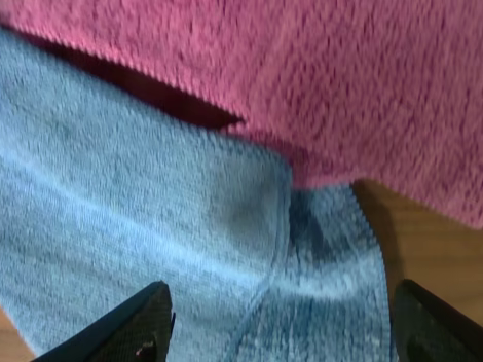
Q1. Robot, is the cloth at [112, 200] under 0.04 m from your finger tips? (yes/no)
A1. no

